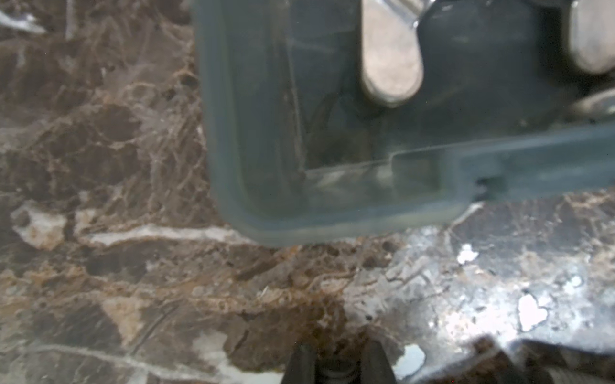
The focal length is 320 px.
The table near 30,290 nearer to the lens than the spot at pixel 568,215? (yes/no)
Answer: no
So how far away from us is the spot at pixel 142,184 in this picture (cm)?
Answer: The camera is 10.2 cm from the spot at pixel 142,184.
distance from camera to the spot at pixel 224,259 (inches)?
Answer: The camera is 4.0 in from the spot at pixel 224,259.
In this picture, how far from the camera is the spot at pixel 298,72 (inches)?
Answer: About 3.6 in from the camera.
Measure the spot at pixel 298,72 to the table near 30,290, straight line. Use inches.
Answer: Roughly 4.1 in in a straight line.
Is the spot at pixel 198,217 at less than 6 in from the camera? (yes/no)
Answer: yes
